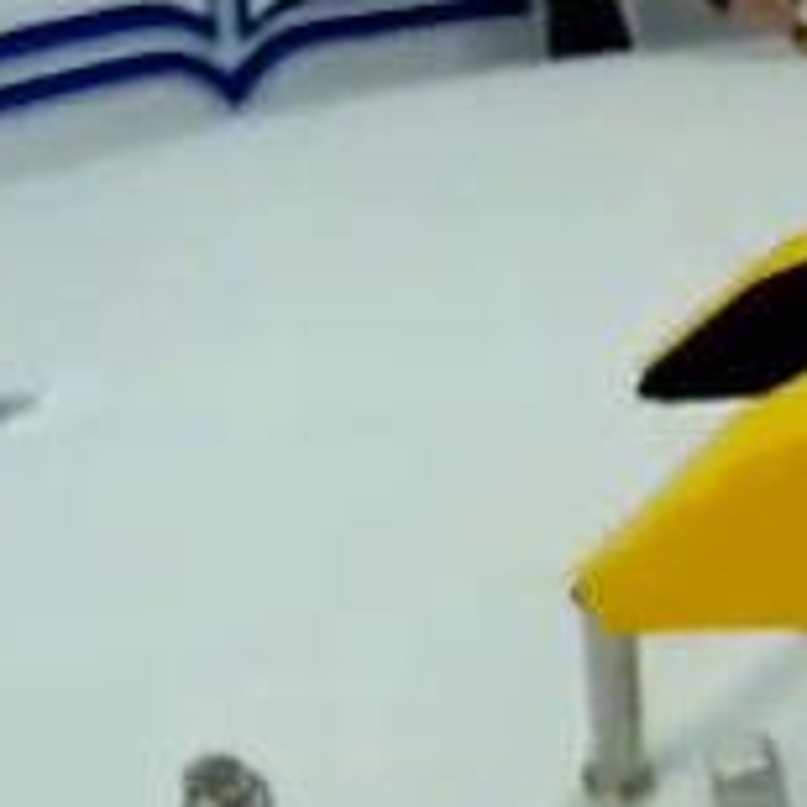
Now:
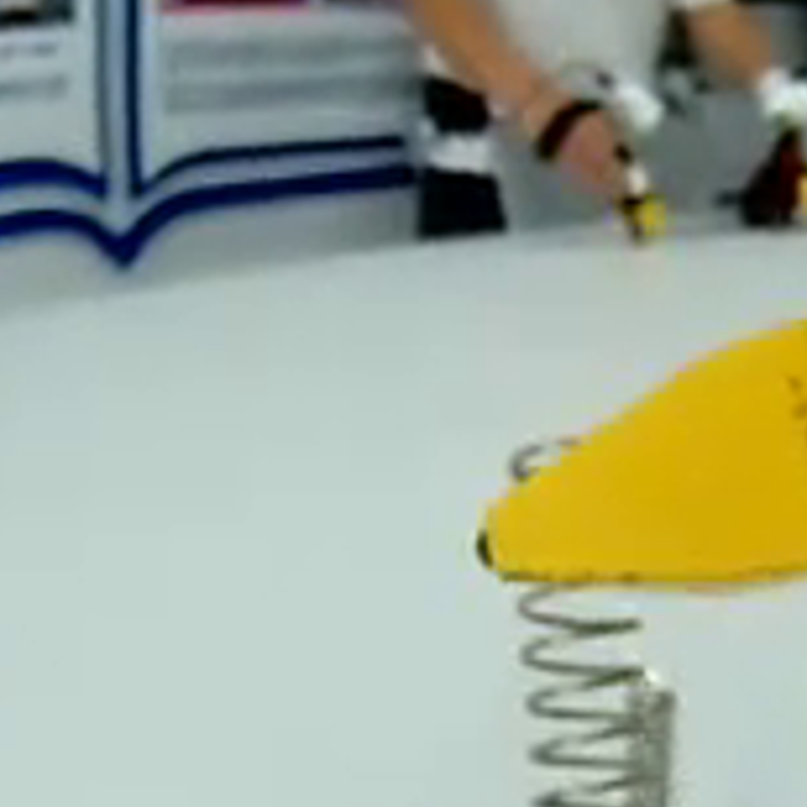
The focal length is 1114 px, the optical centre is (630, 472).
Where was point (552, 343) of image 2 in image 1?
[686, 155]
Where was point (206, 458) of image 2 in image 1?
[354, 269]
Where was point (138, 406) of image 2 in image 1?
[278, 225]
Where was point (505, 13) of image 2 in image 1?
out of view
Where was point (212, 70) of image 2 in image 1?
out of view
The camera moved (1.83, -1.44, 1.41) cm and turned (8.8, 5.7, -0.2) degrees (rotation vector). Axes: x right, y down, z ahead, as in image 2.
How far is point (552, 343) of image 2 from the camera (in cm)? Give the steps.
In image 1: (686, 155)
Lens distortion: too large to triangulate
Estimated depth: about 84.8 cm
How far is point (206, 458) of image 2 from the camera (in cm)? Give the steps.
In image 1: (354, 269)
Lens distortion: too large to triangulate
Estimated depth: about 58.2 cm
